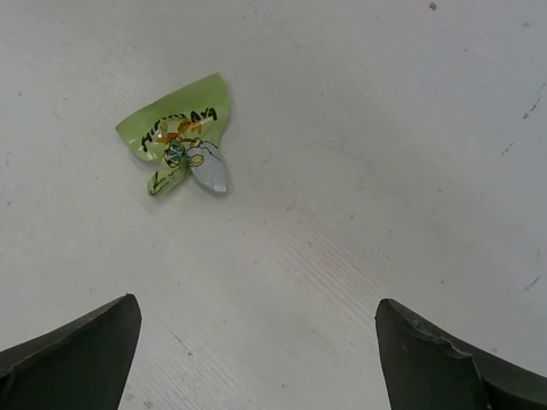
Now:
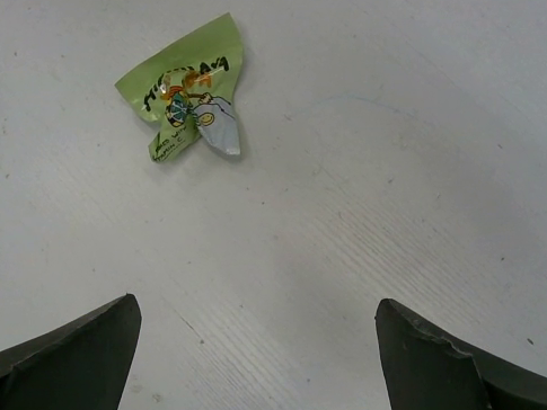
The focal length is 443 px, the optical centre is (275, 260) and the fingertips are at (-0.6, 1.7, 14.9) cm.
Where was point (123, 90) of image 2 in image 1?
[122, 132]
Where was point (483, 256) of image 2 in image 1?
[427, 279]
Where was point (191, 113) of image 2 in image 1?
[185, 156]
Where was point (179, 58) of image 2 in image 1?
[173, 106]
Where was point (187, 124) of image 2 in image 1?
[181, 165]
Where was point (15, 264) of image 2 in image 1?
[14, 283]
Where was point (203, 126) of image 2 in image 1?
[194, 167]
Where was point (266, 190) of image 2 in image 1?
[247, 222]
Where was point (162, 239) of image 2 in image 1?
[155, 263]
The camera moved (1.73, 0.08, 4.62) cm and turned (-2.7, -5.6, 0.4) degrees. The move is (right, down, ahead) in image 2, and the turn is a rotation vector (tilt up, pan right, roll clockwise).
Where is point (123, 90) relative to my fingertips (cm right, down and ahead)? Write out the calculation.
In image 1: (122, 132)
Lens distortion: small
With the camera's turn undone = (122, 132) rotated by (2.7, 5.6, -0.4) degrees = (166, 114)
Shift in x = 166 - 123 = 43 px
Pixels from centre = 166 - 275 = -109 px
Depth = (focal length * move right - pixels from centre * move ahead) / shift = (443 * 1.73 - (-109) * 4.62) / 43 = (766.39 - (-503.58)) / 43 = 1269.97 / 43 = 29.5 cm
Right of the camera = (x - centre x) * depth / focal length = (123 - 275) * 29.5 / 443 = -10.1 cm
Down from the camera = (y - centre y) * depth / focal length = (90 - 260) * 29.5 / 443 = -11.3 cm
Offset = (right, down, depth) - fingertips = (-10.1, -11.3, 29.5) - (-0.6, 1.7, 14.9) = (-9.5, -13.0, 14.6) cm
Between the fingers? no
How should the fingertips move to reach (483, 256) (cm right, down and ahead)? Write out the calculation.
In image 1: (427, 279)
Lens distortion: small
With the camera's turn undone = (427, 279) rotated by (2.7, 5.6, -0.4) degrees = (477, 257)
Shift in x = 477 - 483 = -6 px, too small to triangulate
Estimated depth: about 26.5 cm
Right of the camera = (x - centre x) * depth / focal length = (483 - 275) * 26.5 / 443 = 12.4 cm
Down from the camera = (y - centre y) * depth / focal length = (256 - 260) * 26.5 / 443 = -0.2 cm
Offset = (right, down, depth) - fingertips = (12.4, -0.2, 26.5) - (-0.6, 1.7, 14.9) = (13.0, -1.9, 11.6) cm
Between the fingers? no
